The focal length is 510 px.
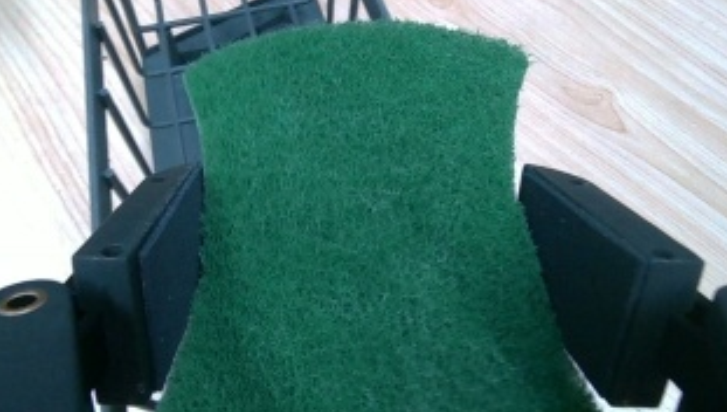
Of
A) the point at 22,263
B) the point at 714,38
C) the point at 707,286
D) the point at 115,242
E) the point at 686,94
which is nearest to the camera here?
the point at 115,242

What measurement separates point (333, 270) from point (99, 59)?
105 mm

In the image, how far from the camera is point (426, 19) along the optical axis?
296 millimetres

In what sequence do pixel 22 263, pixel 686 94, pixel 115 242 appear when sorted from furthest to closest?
pixel 686 94, pixel 22 263, pixel 115 242

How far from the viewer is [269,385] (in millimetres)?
79

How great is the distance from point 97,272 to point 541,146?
0.24m

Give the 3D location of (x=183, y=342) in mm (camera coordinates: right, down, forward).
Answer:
(-30, 23, 84)

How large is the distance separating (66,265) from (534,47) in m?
0.27

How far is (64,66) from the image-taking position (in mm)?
259

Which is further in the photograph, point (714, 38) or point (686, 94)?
point (714, 38)

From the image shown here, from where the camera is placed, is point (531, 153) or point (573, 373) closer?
point (573, 373)

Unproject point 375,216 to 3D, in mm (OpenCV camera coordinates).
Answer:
(2, 2, 89)

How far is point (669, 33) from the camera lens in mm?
307

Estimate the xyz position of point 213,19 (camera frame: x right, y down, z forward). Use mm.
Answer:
(-72, -89, 234)

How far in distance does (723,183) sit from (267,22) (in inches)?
9.23

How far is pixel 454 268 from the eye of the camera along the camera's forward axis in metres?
0.09

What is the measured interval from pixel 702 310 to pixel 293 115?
7.1 centimetres

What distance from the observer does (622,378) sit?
0.08 m

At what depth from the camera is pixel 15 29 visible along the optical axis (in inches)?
10.53

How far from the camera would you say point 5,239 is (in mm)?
213

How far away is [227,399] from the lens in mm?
79

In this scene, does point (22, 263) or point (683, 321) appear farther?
point (22, 263)
